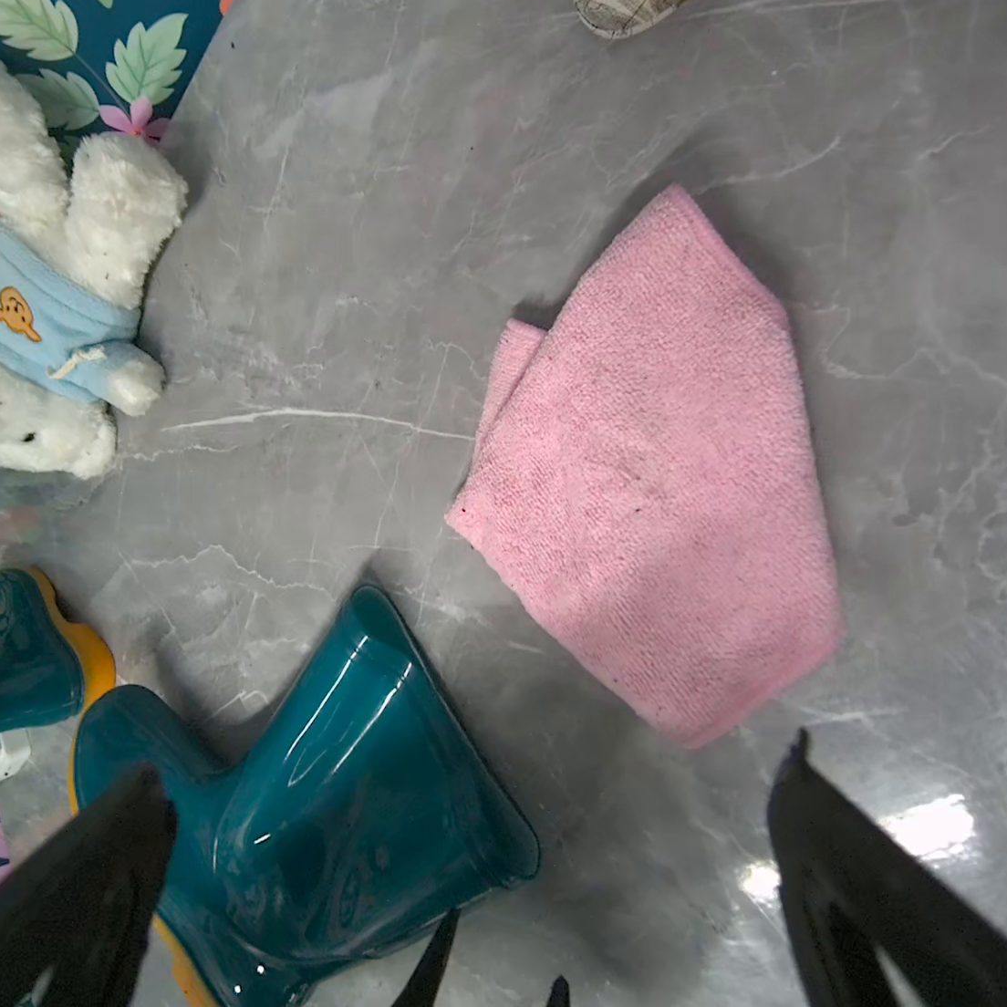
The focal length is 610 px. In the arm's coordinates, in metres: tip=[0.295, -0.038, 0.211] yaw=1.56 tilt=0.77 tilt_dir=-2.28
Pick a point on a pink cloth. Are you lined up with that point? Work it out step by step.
Pink cloth: pixel (638, 507)
Going straight down, the gripper lands at: (725, 586)
Offset right in the picture ≈ -0.031 m
Offset up in the picture ≈ 0.028 m
Picture right, in the arm's axes = (cos(yaw), sin(yaw)) = (cos(1.56), sin(1.56)) = (0.011, 1.000)
Picture up, in the arm's axes = (-sin(yaw), cos(yaw)) = (-1.000, 0.011)
Move = offset right × picture right + offset up × picture up = -0.031 × (0.011, 1.000) + 0.028 × (-1.000, 0.011) = (-0.028, -0.031) m
New position = tip + move = (0.295, -0.038) + (-0.028, -0.031) = (0.267, -0.069) m
Length of the move = √((-0.028)² + (-0.031)²) = 0.042 m
Lined up (within 0.02 m)? 0.042 ≥ 0.02, so no
